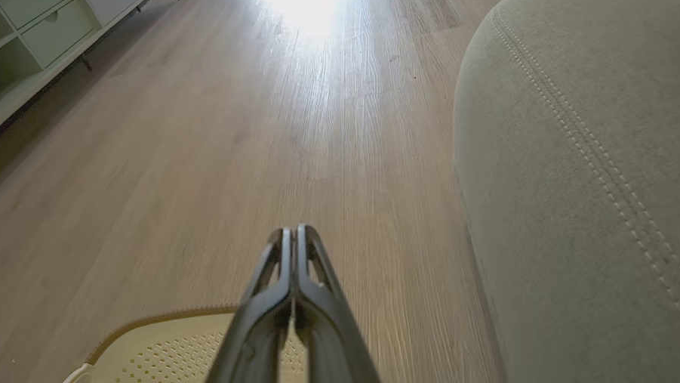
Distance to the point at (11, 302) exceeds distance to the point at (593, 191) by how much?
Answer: 19.0 inches
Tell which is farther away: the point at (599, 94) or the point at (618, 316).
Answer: the point at (599, 94)
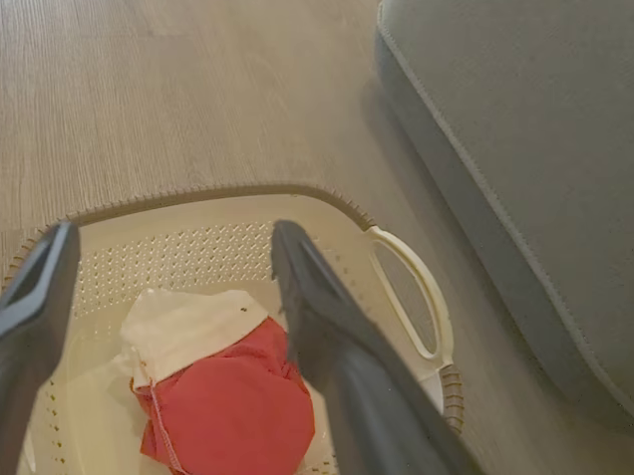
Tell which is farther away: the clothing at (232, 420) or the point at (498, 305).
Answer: the point at (498, 305)
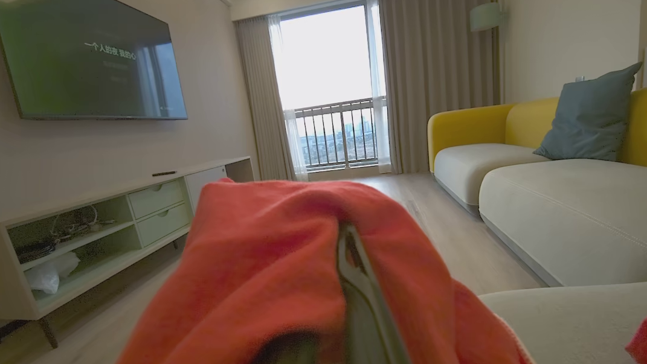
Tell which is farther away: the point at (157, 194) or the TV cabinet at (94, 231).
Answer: the point at (157, 194)
